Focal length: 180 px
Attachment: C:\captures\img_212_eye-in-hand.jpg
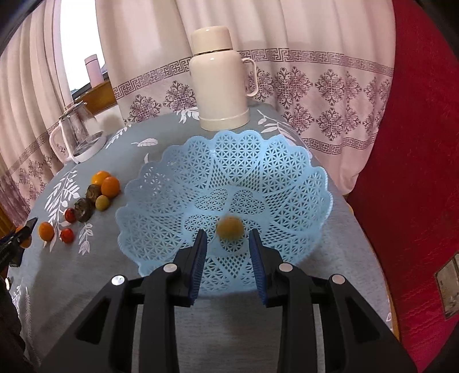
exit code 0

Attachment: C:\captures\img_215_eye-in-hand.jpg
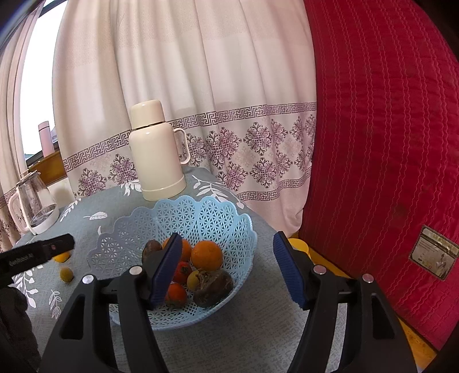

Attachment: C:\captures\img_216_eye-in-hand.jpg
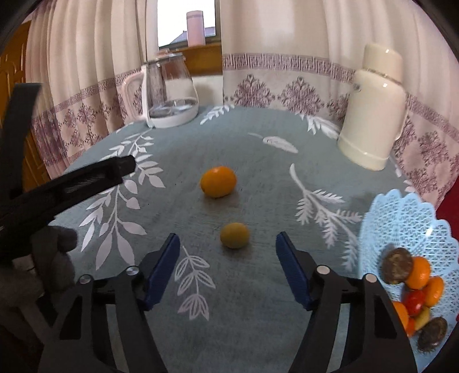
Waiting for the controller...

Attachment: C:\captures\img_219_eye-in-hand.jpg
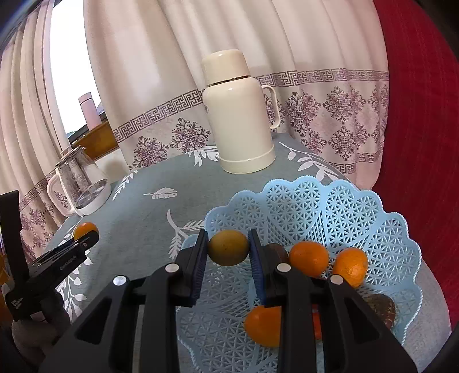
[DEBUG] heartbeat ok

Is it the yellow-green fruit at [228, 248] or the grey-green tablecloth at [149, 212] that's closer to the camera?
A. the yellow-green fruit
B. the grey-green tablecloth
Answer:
A.
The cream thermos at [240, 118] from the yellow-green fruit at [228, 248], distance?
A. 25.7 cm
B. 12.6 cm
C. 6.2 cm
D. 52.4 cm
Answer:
A.
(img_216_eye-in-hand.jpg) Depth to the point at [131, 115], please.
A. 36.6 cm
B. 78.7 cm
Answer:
A.
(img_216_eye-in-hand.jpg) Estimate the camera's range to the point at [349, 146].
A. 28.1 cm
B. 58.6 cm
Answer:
A.
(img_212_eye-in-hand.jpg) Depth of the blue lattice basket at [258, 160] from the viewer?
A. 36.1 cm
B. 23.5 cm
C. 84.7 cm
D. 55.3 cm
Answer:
B.
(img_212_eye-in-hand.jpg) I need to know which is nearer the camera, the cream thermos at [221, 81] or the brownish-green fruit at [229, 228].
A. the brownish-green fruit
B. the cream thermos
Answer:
A.
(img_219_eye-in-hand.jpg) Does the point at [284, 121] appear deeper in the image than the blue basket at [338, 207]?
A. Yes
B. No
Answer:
A.
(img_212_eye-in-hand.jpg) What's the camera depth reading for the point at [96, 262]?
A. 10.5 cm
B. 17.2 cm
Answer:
B.
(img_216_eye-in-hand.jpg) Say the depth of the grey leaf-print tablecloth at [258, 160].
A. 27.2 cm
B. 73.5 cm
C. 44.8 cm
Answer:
A.
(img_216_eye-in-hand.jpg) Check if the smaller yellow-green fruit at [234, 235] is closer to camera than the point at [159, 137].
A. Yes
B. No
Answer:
A.
